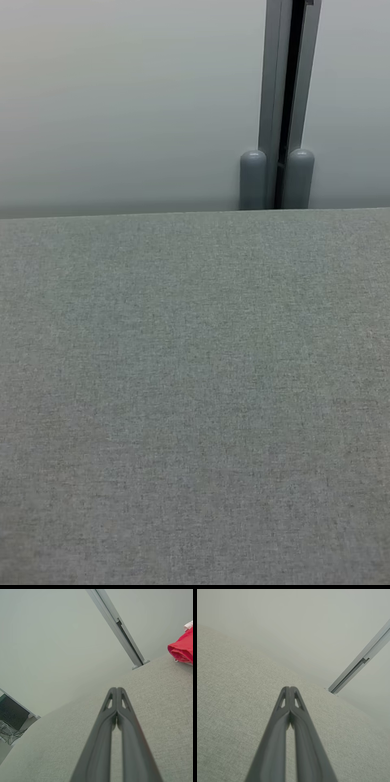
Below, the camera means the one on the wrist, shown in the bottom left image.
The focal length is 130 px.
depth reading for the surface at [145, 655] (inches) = 27
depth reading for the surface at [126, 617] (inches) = 23
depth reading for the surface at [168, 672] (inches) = 12
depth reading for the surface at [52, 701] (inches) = 43
